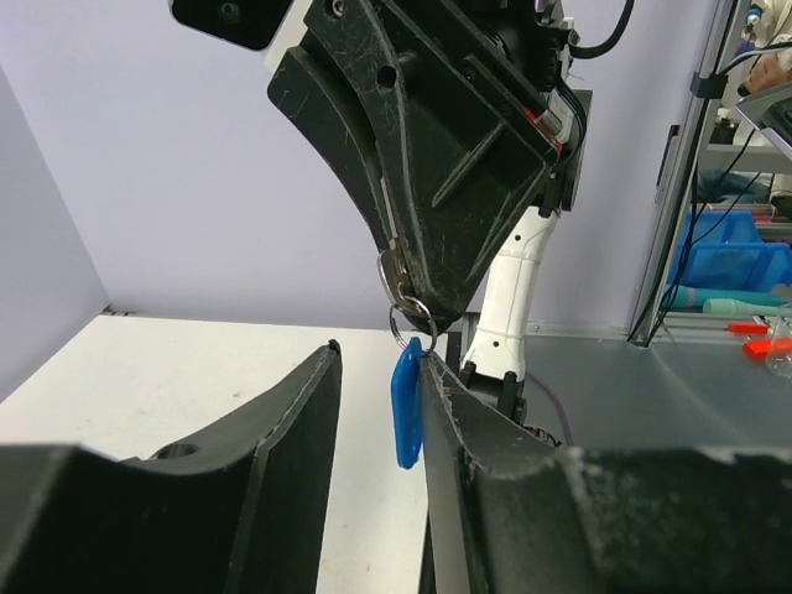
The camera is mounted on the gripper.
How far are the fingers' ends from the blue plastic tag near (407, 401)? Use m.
0.019
